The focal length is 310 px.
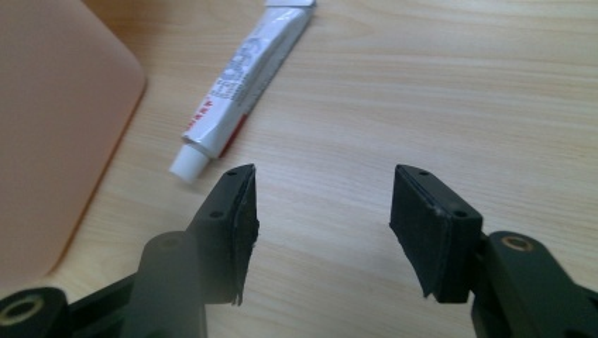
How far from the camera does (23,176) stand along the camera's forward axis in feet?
0.472

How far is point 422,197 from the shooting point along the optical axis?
8.1cm

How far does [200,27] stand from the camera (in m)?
0.208

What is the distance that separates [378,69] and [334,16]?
0.157ft

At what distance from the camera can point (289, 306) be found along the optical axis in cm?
13.8

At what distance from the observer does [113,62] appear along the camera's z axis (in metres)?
0.176

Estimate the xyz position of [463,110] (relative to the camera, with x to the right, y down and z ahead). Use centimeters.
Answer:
(8.2, -2.9, 15.2)

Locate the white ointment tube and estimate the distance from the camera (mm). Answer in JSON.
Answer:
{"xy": [243, 78], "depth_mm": 169}

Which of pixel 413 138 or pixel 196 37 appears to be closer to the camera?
pixel 413 138

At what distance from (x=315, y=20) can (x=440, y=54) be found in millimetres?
77

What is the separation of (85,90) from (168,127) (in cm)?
4.5

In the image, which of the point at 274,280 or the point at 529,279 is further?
the point at 274,280

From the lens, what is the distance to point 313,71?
0.178 m

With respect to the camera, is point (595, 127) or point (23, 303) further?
point (595, 127)

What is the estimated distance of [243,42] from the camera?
0.595 feet

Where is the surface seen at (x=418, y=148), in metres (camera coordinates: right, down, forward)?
(0.059, -0.010, 0.151)

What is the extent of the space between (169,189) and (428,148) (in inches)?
5.45

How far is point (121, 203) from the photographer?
6.85 inches
